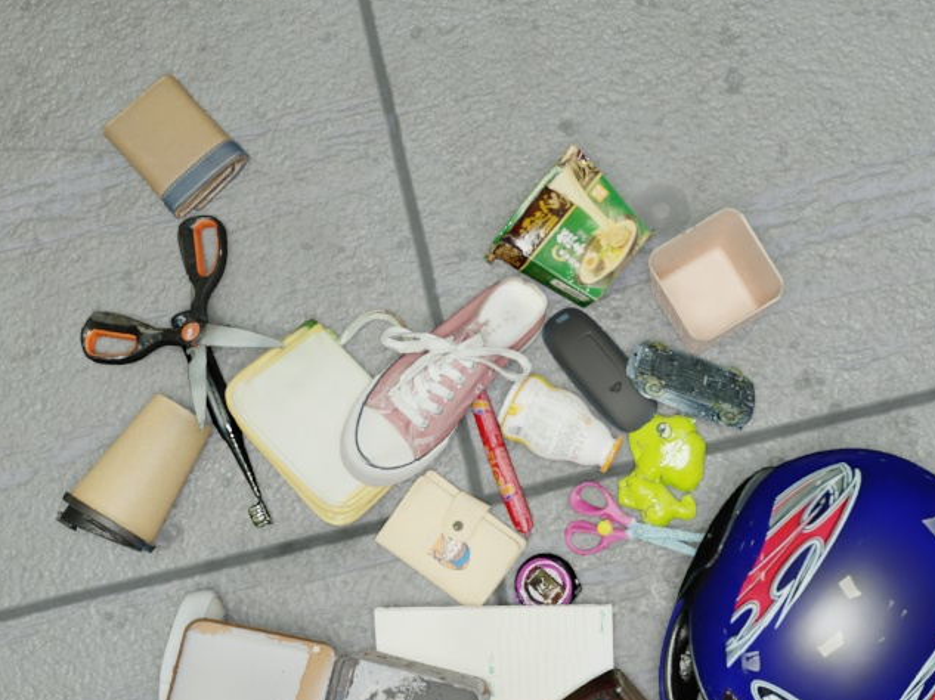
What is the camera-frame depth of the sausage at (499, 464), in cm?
122.7
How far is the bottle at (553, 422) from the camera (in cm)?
120.2
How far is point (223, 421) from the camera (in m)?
1.23
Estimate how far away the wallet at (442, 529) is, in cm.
121.9
